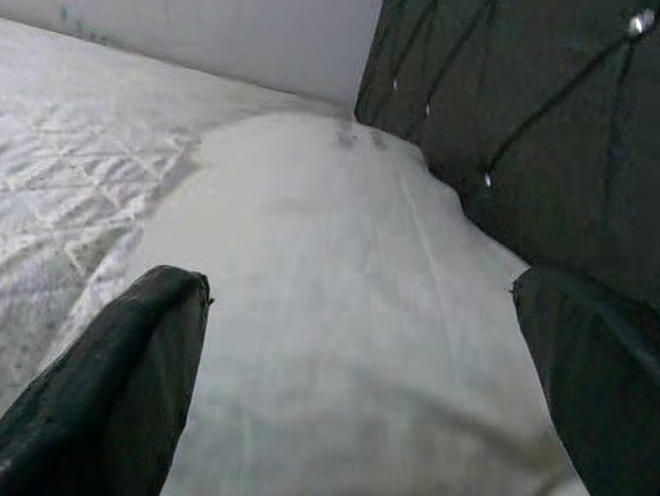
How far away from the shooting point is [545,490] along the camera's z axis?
0.24 metres

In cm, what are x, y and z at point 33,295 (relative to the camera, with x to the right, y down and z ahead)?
(-26.9, 4.3, 43.8)

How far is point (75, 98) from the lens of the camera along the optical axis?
2.941 feet

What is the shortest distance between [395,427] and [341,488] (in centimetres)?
3.9

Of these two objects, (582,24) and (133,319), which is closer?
(133,319)

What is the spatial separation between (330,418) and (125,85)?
1031 millimetres

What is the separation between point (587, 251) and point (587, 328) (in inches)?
11.20

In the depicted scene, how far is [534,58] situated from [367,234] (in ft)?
0.89

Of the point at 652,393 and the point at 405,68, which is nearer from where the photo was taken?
the point at 652,393

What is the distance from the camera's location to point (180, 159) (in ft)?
2.58

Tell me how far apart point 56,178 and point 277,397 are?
1.756ft

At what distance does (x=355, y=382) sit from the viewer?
24.1cm

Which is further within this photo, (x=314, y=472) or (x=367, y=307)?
(x=367, y=307)

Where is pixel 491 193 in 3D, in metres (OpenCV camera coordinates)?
(0.164, -0.055, 0.484)

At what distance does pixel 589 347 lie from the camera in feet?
0.26

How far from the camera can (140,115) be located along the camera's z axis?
912mm

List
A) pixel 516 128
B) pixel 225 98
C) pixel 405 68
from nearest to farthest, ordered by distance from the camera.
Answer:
pixel 516 128 → pixel 405 68 → pixel 225 98

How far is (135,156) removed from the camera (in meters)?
0.74

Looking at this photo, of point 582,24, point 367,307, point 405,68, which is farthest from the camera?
point 405,68

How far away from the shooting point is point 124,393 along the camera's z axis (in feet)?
0.20

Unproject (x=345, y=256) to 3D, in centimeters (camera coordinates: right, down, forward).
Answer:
(1.0, 0.5, 30.2)

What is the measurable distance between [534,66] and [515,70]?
3.7cm

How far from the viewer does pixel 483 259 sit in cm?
33.6
